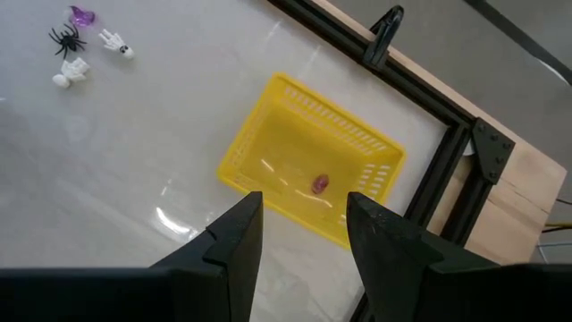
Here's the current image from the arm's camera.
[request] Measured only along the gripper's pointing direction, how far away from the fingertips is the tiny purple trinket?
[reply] 22.6 cm
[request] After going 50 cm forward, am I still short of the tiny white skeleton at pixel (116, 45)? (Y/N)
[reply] N
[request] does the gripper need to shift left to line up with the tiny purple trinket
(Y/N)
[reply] Y
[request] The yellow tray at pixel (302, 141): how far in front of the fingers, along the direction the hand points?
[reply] 21.5 cm
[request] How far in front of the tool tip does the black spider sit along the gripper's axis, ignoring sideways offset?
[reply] 21.4 cm
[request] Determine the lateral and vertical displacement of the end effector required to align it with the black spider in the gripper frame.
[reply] 22.5 cm left and 6.6 cm up
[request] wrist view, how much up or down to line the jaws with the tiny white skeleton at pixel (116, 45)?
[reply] 6.2 cm up
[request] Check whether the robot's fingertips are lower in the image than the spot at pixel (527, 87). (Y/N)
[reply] Y
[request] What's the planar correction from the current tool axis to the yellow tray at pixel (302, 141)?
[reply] 0.9 cm right and 3.8 cm down
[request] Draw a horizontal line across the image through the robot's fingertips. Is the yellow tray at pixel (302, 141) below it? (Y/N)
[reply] N
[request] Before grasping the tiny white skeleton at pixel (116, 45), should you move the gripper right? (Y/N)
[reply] N
